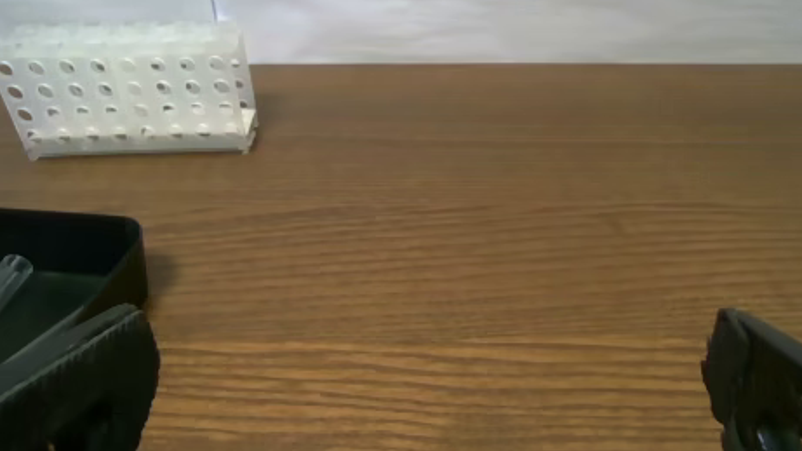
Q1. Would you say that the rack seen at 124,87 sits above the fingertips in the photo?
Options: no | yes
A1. yes

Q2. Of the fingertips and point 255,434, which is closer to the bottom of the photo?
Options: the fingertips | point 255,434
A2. point 255,434

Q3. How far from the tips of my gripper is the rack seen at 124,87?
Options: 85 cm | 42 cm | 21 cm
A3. 42 cm

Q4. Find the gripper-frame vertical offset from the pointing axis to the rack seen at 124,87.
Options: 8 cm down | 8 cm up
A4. 8 cm down

